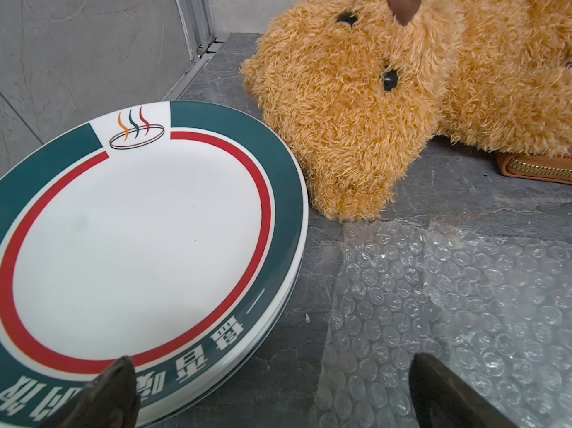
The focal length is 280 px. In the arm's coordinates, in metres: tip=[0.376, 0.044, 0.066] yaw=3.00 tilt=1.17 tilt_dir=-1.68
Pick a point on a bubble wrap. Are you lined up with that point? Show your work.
Bubble wrap: at (547, 320)
Where the gripper would land if it went straight down: (280, 408)
Gap right in the image ≈ 0.142 m
Gap up in the image ≈ 0.034 m
Image right, in the arm's axes = (cos(yaw), sin(yaw)) = (cos(3.00), sin(3.00)) = (-0.990, 0.141)
Image up, in the arm's axes = (-sin(yaw), cos(yaw)) = (-0.141, -0.990)
Move = gap right × image right + gap up × image up = 0.142 × (-0.990, 0.141) + 0.034 × (-0.141, -0.990) = (-0.145, -0.014) m
Goal = tip + move = (0.376, 0.044) + (-0.145, -0.014) = (0.231, 0.030) m
Length of the move = √((-0.145)² + (-0.014)²) = 0.146 m
Lined up (within 0.02 m)? 0.146 ≥ 0.02, so no
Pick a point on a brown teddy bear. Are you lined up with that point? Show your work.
Brown teddy bear: at (379, 67)
Where the gripper would land if it went straight down: (280, 408)
Gap right in the image ≈ 0.060 m
Gap up in the image ≈ 0.137 m
Image right, in the arm's axes = (cos(yaw), sin(yaw)) = (cos(3.00), sin(3.00)) = (-0.990, 0.141)
Image up, in the arm's axes = (-sin(yaw), cos(yaw)) = (-0.141, -0.990)
Move = gap right × image right + gap up × image up = 0.060 × (-0.990, 0.141) + 0.137 × (-0.141, -0.990) = (-0.079, -0.127) m
Goal = tip + move = (0.376, 0.044) + (-0.079, -0.127) = (0.297, -0.083) m
Length of the move = √((-0.079)² + (-0.127)²) = 0.150 m
Lined up (within 0.02 m)? 0.150 ≥ 0.02, so no
